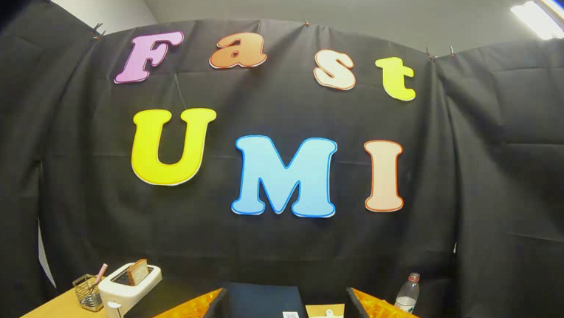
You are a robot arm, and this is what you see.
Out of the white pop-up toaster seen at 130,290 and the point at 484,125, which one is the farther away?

the point at 484,125

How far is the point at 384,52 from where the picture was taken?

94.9 centimetres

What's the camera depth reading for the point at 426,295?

65.5 centimetres

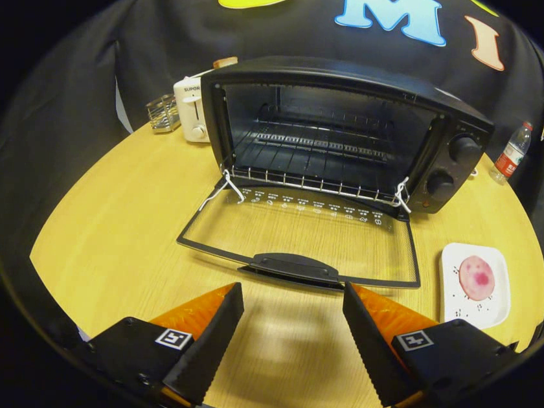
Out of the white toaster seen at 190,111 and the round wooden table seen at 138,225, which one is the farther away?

the white toaster

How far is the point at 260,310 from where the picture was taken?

18.8 centimetres

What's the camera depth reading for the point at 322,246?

24.5 centimetres

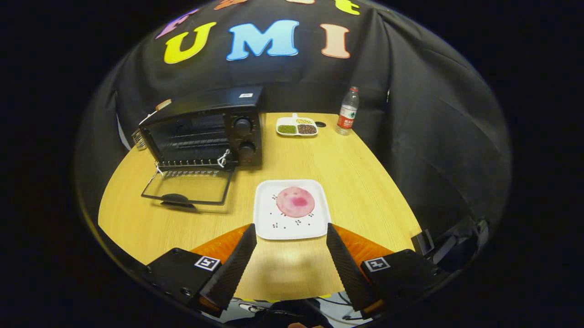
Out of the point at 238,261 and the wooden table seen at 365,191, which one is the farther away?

the wooden table seen at 365,191

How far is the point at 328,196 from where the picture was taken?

32.2 centimetres

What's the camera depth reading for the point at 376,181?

36.1 centimetres

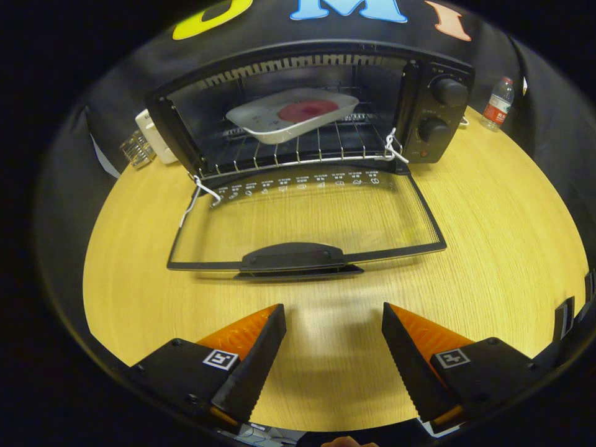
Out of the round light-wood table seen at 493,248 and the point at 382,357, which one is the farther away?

the round light-wood table seen at 493,248

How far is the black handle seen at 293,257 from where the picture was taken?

13.6 centimetres

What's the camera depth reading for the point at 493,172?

19.2 centimetres

